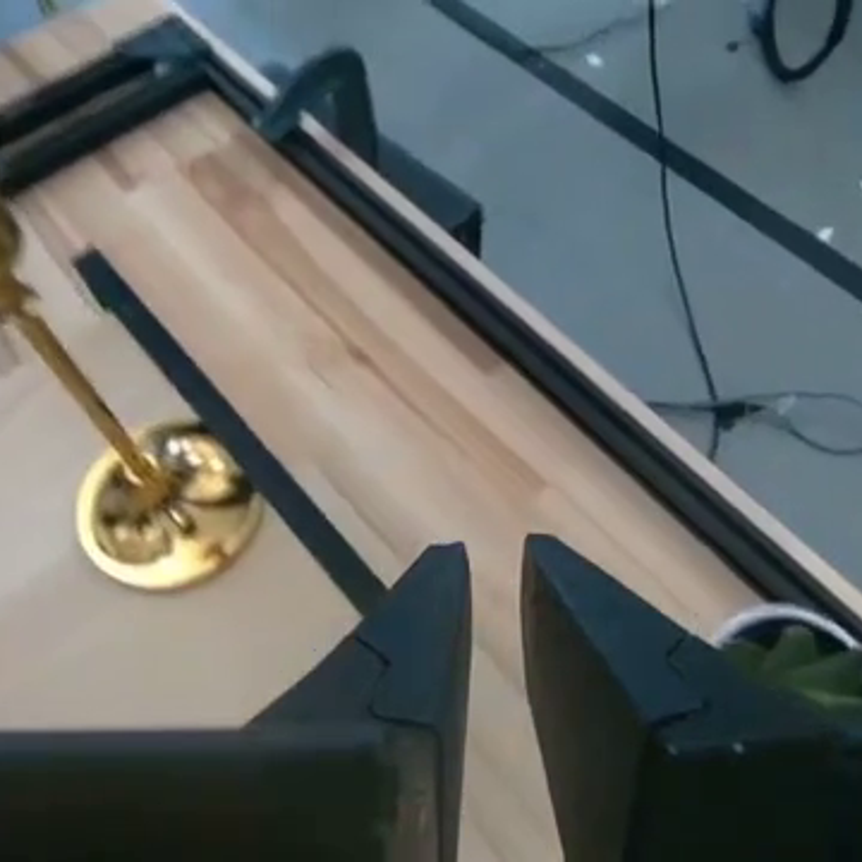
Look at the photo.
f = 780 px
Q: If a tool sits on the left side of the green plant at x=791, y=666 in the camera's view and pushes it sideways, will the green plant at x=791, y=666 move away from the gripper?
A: yes
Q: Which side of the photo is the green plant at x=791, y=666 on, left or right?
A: right
